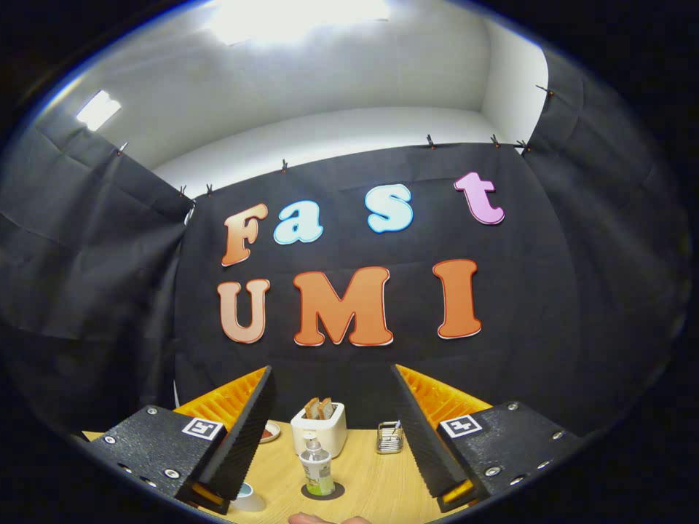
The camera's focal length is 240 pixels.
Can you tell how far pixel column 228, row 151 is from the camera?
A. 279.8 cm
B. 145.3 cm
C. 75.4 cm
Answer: B. 145.3 cm
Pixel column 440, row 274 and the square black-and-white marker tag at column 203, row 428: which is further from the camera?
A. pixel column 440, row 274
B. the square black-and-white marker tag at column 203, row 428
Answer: A. pixel column 440, row 274
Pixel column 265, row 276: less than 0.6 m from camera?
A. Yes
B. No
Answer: B. No
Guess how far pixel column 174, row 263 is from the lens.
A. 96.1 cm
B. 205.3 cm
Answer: A. 96.1 cm
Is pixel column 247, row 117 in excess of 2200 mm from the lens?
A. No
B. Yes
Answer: A. No
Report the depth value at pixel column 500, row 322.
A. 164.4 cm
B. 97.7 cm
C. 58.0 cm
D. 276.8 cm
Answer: C. 58.0 cm
